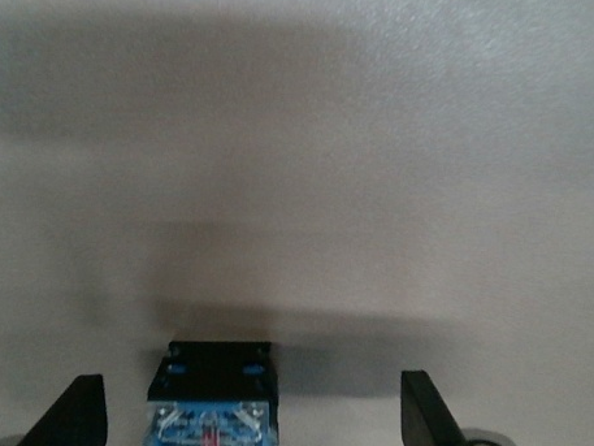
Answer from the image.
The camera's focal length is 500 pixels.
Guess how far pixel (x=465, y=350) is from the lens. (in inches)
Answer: about 6.2 inches
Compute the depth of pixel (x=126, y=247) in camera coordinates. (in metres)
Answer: about 0.142 metres
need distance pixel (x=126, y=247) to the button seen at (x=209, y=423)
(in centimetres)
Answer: about 5.3 centimetres
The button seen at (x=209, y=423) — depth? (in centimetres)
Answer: about 13.1 centimetres
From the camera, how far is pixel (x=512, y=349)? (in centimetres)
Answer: about 15.6 centimetres
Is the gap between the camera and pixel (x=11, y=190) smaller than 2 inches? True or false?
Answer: false
